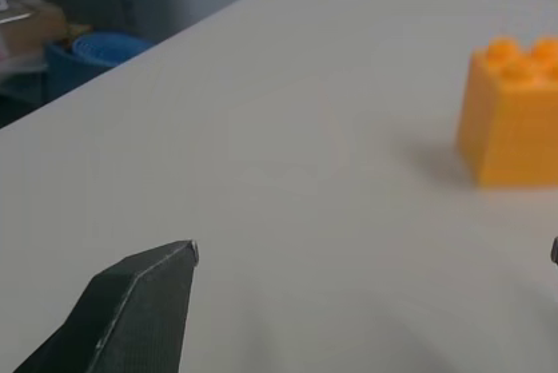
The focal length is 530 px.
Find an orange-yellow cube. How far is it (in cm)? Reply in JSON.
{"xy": [527, 112], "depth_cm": 16.9}
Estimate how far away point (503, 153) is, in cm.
17.8
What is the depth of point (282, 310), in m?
0.135
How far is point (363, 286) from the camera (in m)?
0.143
